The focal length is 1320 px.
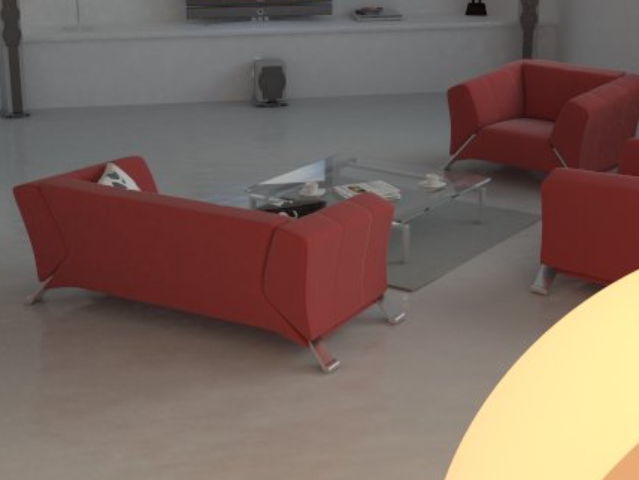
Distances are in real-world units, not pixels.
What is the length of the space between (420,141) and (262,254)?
460 cm

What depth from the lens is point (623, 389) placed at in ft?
8.04

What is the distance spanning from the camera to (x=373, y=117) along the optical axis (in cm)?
1145

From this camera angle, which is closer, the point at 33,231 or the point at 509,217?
the point at 33,231

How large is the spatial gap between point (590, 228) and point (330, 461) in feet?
7.80

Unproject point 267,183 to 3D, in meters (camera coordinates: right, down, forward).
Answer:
(-0.33, -0.36, 8.44)

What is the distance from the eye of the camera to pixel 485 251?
8045 millimetres

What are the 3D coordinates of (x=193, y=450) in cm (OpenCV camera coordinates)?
(-53, 89, 561)

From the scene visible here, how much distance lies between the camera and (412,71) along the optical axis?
40.4 feet

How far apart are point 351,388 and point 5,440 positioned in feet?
5.20

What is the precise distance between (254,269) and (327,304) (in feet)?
1.35

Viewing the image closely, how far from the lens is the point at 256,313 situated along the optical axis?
21.2 ft

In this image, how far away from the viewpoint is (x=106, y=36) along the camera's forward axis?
38.3 ft

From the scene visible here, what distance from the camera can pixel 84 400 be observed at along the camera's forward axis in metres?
6.09

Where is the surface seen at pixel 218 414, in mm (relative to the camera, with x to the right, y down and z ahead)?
(-450, 781, 5936)

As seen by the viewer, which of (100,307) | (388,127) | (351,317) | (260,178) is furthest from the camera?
(388,127)

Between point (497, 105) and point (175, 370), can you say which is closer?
point (175, 370)

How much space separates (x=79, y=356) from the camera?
6.56 meters

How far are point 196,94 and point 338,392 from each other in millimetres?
6336

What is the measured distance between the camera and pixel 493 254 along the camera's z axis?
7992mm

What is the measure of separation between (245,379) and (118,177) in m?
1.48

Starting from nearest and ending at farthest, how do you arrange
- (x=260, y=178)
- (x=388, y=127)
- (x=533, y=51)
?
(x=260, y=178)
(x=388, y=127)
(x=533, y=51)

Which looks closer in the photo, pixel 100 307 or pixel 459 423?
pixel 459 423
